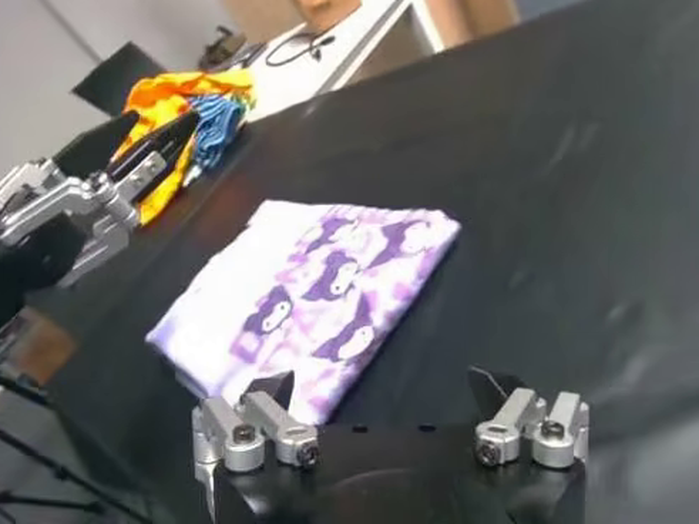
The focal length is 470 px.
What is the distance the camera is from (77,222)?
24.7cm

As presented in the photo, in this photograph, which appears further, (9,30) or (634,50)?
(9,30)

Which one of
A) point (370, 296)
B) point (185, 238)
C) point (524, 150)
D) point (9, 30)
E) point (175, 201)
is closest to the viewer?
point (370, 296)

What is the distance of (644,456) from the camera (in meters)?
0.196

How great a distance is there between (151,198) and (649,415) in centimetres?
91.6

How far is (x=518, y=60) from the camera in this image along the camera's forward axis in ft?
1.722

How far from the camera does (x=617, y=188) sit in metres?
0.313

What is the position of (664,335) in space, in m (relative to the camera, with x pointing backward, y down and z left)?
(-0.228, 0.037, -0.157)

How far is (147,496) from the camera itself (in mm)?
363

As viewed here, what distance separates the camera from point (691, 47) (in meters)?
0.372

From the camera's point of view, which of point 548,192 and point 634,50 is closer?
point 548,192

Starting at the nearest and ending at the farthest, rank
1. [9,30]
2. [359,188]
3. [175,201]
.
[359,188] → [175,201] → [9,30]

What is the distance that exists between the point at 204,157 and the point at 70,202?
742 millimetres

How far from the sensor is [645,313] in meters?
0.241

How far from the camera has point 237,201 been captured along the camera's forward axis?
72.1cm

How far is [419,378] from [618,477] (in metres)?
0.124

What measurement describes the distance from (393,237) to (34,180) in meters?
0.237

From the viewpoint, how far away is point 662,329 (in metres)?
0.230

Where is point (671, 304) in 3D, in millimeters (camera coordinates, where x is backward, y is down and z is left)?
(-237, 22, -167)

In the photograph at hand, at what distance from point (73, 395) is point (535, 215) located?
1.832ft

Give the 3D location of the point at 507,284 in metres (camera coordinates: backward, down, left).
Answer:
(-0.309, 0.015, -0.105)

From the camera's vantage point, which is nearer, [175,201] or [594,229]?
[594,229]

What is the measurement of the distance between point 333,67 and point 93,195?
2.884 ft
